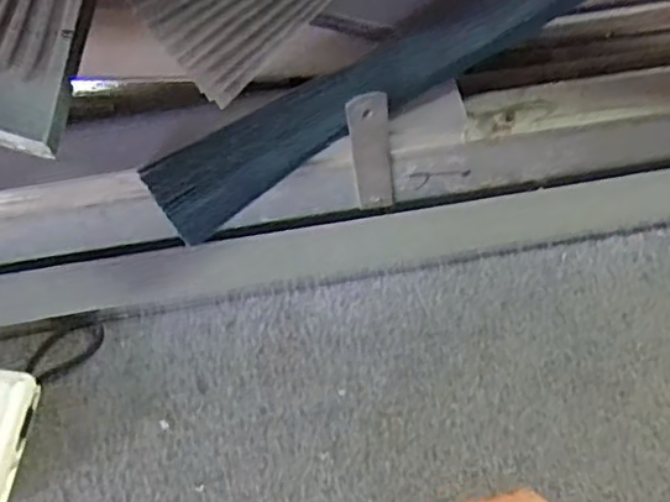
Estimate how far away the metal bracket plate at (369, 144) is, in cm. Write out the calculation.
Edge pixels: (365, 93), (379, 208)
Physical size ≈ 7.7 cm
Size in pixels = √((379 - 365)² + (208 - 93)²) = 116 px
Focal length ≈ 700 px
Depth = focal length × physical size / size in pixels = 700 × 7.7 / 116 = 46.5 cm
